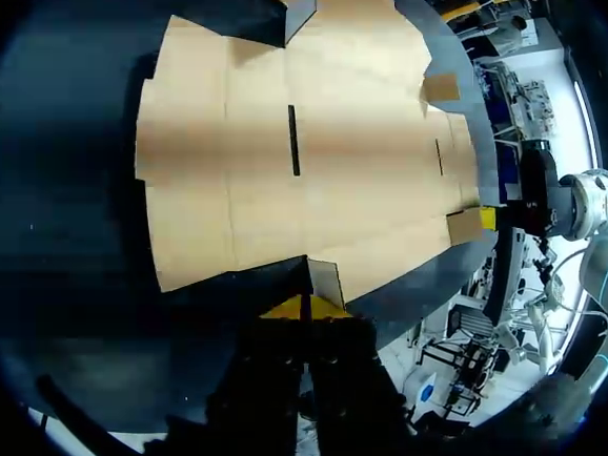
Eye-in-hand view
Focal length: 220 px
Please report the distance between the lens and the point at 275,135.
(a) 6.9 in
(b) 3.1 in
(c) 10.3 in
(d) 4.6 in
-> d
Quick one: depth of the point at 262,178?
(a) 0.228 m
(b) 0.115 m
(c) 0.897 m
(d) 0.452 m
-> b
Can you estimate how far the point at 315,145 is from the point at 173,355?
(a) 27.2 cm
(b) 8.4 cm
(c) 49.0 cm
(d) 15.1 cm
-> d
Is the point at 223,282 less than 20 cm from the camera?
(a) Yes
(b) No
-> a
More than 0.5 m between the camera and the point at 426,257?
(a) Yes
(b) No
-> b
